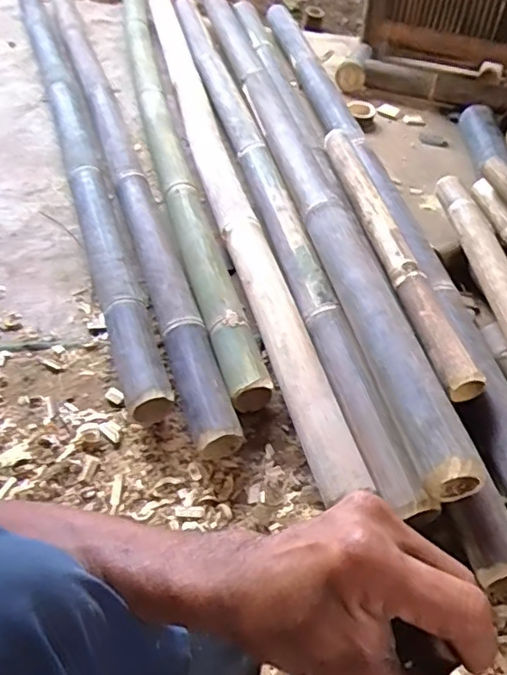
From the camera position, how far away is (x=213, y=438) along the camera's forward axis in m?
0.77

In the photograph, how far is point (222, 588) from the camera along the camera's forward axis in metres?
0.30

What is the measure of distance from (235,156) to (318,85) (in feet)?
1.14

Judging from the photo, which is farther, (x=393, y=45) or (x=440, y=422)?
(x=393, y=45)

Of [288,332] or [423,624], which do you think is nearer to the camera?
[423,624]

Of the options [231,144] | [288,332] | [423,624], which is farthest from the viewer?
[231,144]

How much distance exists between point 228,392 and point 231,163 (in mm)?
572

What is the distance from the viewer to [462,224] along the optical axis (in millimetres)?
1023

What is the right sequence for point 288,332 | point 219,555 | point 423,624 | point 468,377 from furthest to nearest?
point 288,332, point 468,377, point 219,555, point 423,624

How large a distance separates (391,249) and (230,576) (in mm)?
753

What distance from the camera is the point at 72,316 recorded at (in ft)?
3.22

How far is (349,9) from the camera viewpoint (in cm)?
232.2

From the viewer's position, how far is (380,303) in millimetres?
844

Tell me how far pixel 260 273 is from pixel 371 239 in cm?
20.8

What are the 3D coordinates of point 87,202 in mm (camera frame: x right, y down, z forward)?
(-299, -244, 1064)

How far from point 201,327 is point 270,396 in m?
0.15

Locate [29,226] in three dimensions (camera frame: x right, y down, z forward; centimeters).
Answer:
(-41.6, -20.6, 109.6)

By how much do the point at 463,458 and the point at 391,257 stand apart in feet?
1.27

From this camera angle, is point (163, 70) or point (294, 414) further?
point (163, 70)

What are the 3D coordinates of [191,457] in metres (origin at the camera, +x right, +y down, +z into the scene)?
(-0.086, 0.166, 0.824)

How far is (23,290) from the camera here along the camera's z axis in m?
1.01

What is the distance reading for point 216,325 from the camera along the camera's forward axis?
2.948ft

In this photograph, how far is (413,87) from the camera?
1.46m
